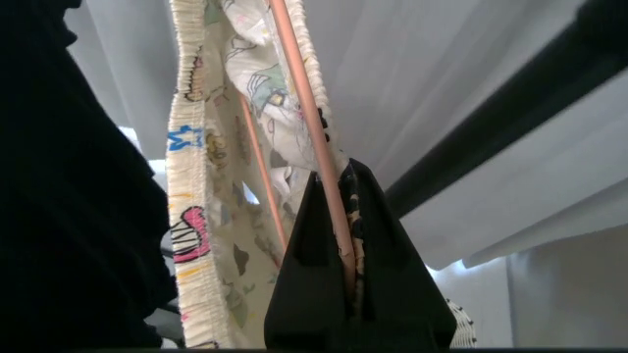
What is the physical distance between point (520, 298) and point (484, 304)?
0.447 feet

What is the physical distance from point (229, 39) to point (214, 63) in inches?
0.67

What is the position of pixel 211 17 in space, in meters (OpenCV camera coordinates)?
(-0.055, -0.088, 0.172)

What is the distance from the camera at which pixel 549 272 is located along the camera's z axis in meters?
1.090

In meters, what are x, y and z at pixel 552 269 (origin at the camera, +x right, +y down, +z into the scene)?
(0.839, 0.323, 1.081)

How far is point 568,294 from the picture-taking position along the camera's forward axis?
3.310 ft

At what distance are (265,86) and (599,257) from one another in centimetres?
124.6

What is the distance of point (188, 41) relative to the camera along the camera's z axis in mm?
161

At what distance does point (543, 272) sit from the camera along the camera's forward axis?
1113mm

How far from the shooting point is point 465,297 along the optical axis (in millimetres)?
1169

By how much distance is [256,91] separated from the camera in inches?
6.49

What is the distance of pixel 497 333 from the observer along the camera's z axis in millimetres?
1148

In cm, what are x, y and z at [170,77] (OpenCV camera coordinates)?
(-36.8, -25.6, 81.1)

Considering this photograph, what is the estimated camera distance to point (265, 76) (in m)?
0.160

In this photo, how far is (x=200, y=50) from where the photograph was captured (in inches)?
6.45
